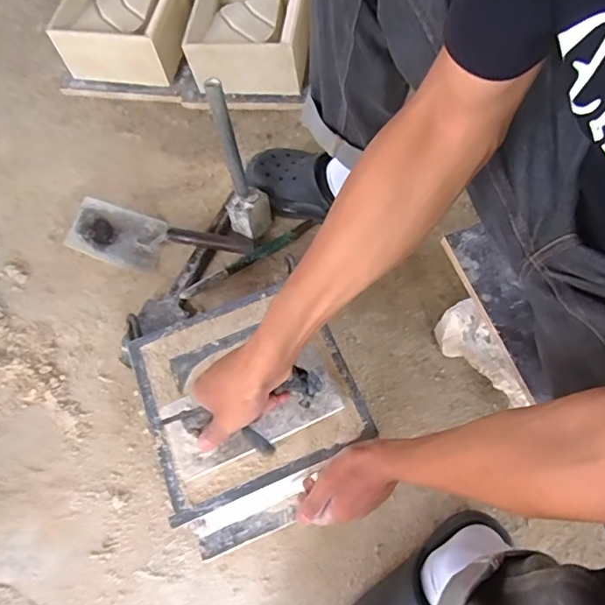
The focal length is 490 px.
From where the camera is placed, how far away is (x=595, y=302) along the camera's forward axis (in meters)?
0.373

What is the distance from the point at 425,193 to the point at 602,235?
152 mm

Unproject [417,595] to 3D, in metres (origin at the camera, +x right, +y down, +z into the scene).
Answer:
(0.116, 0.297, 0.473)

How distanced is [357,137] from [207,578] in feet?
1.926

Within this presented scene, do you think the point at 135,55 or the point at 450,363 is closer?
the point at 450,363

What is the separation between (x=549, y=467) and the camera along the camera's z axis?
273mm

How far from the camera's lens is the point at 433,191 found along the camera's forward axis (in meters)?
0.378

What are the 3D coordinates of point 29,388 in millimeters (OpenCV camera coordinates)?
(-407, 131, 770)

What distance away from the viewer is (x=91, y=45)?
96.8 cm

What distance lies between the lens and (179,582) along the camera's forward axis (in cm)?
60.4

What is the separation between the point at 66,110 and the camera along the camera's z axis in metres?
1.025

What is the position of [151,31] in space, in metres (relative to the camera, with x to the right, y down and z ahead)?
(-0.277, -0.500, 0.973)

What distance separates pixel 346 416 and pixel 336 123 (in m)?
0.379

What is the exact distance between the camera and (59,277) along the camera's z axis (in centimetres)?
86.3

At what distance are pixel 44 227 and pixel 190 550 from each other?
0.612m

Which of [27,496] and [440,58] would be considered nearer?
[440,58]

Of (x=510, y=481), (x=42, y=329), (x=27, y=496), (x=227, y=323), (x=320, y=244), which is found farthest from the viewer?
(x=42, y=329)

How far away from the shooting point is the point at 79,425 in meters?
0.720

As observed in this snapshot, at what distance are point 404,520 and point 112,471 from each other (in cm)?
39.8

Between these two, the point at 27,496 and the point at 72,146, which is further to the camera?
the point at 72,146

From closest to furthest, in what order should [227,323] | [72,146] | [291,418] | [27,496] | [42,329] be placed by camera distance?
[291,418] < [227,323] < [27,496] < [42,329] < [72,146]

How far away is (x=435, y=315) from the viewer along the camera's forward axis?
0.748m

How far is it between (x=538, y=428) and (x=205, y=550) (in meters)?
0.462
